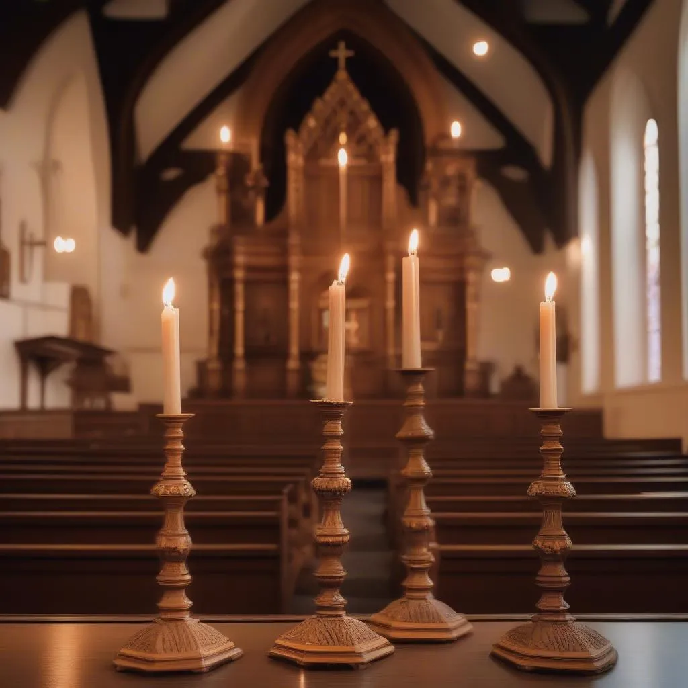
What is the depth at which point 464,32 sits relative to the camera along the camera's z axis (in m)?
15.3

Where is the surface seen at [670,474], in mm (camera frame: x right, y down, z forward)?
(2178, 871, 6160)

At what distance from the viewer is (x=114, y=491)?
538 centimetres

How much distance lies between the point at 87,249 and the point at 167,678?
14141 mm

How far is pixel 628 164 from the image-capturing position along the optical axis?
40.0 ft

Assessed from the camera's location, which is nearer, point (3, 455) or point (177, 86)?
point (3, 455)

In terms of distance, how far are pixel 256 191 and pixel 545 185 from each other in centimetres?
510

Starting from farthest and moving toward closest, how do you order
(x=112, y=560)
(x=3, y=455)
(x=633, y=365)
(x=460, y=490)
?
(x=633, y=365) > (x=3, y=455) > (x=460, y=490) > (x=112, y=560)

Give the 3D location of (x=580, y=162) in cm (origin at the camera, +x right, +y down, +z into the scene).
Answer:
(362, -278, 1418)

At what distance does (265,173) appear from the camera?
16.8 meters

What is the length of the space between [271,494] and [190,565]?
129 cm

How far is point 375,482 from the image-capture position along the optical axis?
11016 millimetres

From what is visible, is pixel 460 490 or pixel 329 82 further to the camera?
pixel 329 82

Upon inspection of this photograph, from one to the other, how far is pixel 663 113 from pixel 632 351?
3303mm

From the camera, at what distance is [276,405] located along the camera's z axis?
12.2 meters

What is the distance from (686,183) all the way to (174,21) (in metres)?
8.36

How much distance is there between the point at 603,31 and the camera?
41.9 feet

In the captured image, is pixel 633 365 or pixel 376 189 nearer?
pixel 633 365

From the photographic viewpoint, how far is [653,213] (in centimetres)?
1120

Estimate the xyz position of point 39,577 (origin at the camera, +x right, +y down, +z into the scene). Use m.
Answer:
(-1.22, 0.93, 3.70)

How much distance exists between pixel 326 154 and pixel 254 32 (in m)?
2.88

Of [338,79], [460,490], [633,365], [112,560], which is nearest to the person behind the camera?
[112,560]

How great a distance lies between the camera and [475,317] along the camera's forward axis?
14820 millimetres
